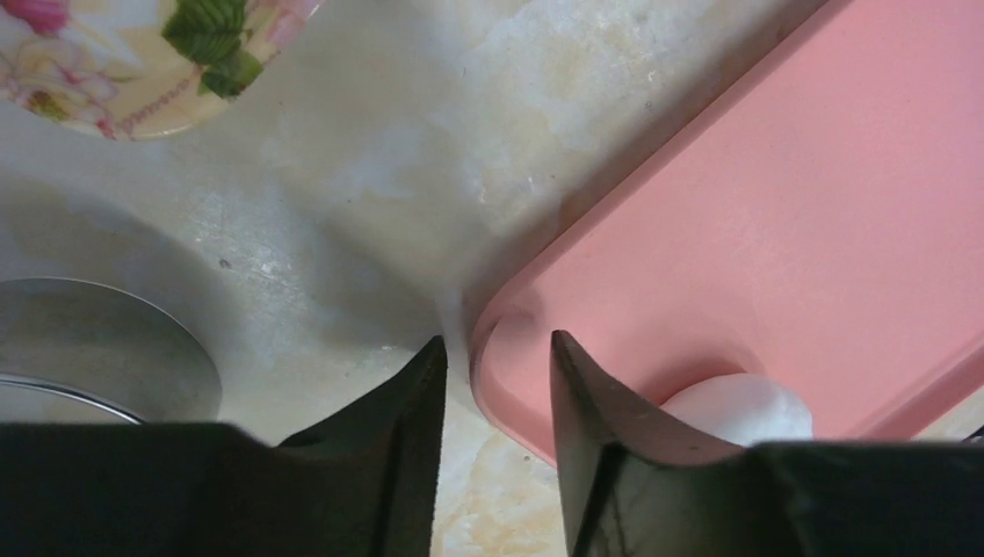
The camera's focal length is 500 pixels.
Prompt: In 3D, how far are the fingertips from the round white dumpling wrapper?
Response: 8.5 cm

